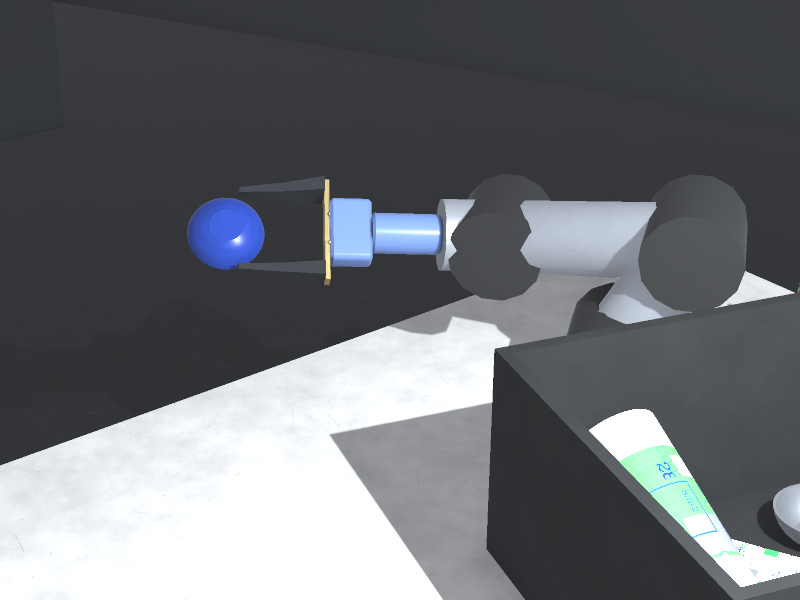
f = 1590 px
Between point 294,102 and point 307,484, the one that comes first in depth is point 307,484.
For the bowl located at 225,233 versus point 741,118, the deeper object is point 741,118.
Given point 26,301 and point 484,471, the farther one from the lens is point 26,301.
